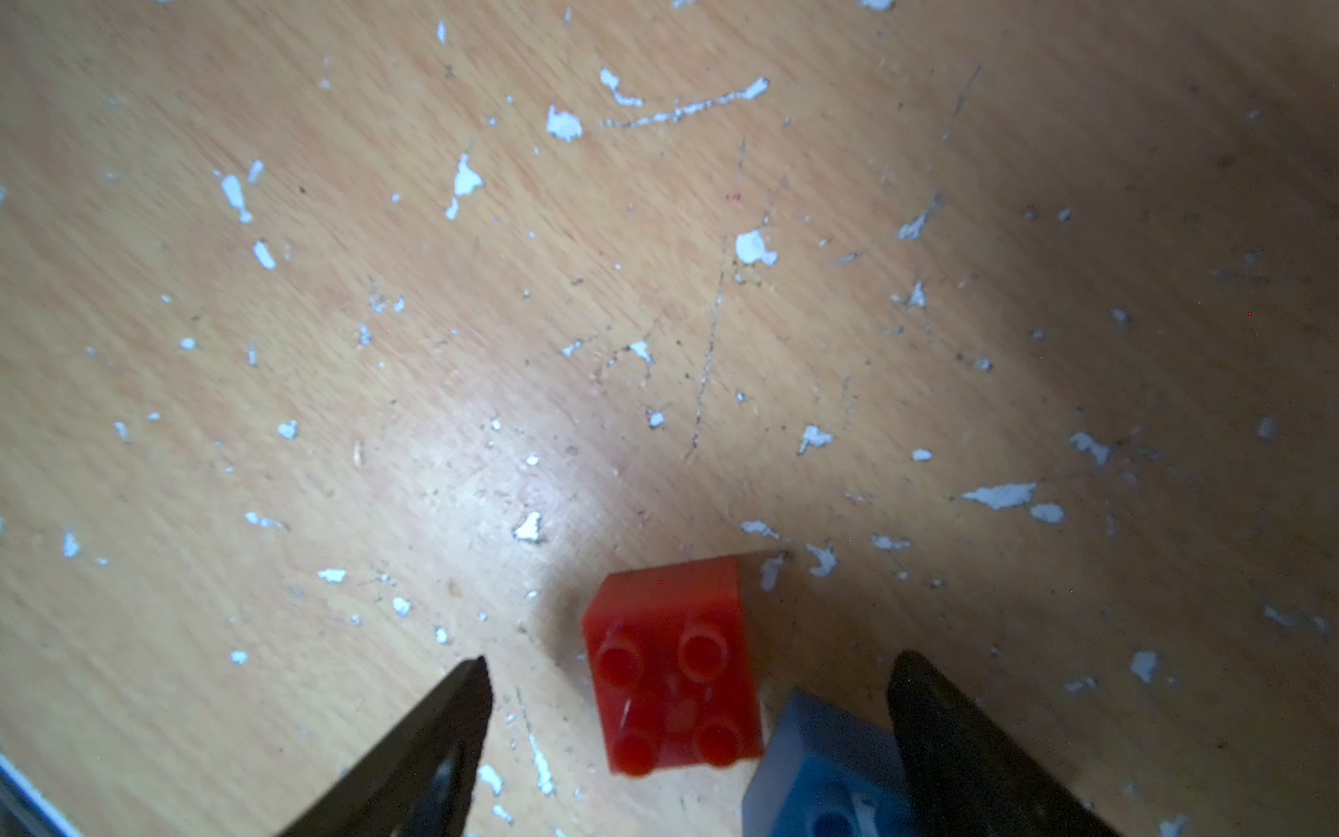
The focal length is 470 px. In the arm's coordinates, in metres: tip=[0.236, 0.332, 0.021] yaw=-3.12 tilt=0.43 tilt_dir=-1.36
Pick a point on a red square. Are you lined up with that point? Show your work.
Red square: at (662, 623)
Going straight down, the gripper lands at: (680, 681)
Offset right in the picture ≈ -0.003 m
Offset up in the picture ≈ 0.013 m
Picture right, in the arm's axes = (cos(yaw), sin(yaw)) = (cos(-3.12), sin(-3.12)) = (-1.000, -0.022)
Picture up, in the arm's axes = (-sin(yaw), cos(yaw)) = (0.022, -1.000)
Move = offset right * picture right + offset up * picture up = -0.003 * (-1.000, -0.022) + 0.013 * (0.022, -1.000) = (0.003, -0.013) m
Goal = tip + move = (0.236, 0.332) + (0.003, -0.013) = (0.239, 0.319) m
Length of the move = sqrt(0.003^2 + (-0.013)^2) = 0.013 m
Lined up (within 0.02 m)? 0.013 < 0.02, so yes
